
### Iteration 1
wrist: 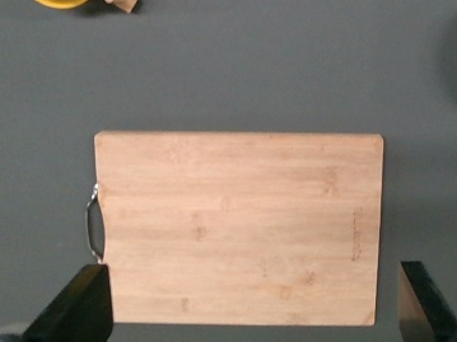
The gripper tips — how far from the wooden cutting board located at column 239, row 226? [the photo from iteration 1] about 43.0 cm

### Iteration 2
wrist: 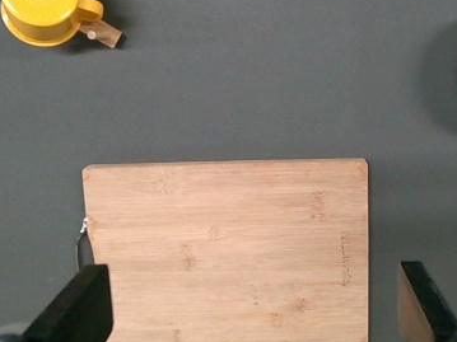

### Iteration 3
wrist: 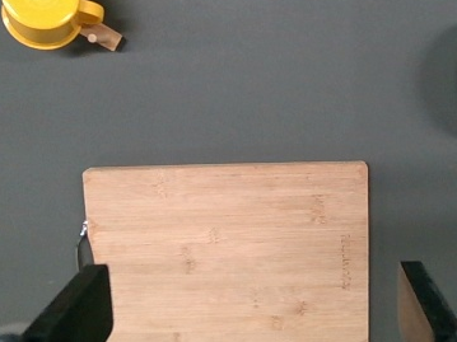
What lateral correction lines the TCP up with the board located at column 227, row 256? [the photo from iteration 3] left 6.2 cm
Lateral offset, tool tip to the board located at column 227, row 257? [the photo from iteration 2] left 6.3 cm
